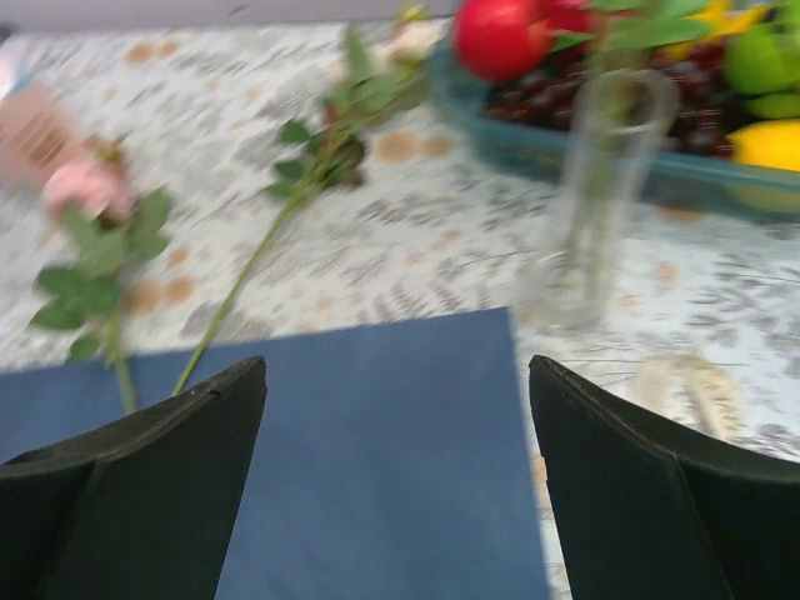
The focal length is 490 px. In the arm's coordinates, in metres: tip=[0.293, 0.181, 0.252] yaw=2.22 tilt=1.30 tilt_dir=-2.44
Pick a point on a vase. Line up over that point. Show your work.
Vase: pixel (626, 106)
Spot straight below the gripper: (460, 461)
Offset right in the picture ≈ 0.094 m
Offset up in the picture ≈ 0.122 m
Picture right, in the arm's axes = (cos(yaw), sin(yaw)) = (cos(2.22), sin(2.22)) = (-0.605, 0.797)
Picture up, in the arm's axes = (-sin(yaw), cos(yaw)) = (-0.797, -0.605)
Move = offset right × picture right + offset up × picture up = 0.094 × (-0.605, 0.797) + 0.122 × (-0.797, -0.605) = (-0.154, 0.001) m
Target = tip + move = (0.293, 0.181) + (-0.154, 0.001) = (0.139, 0.182) m
Distance to move = √((-0.154)² + 0.001²) = 0.154 m
Lined up before the move (within 0.02 m)? 0.154 ≥ 0.02, so no
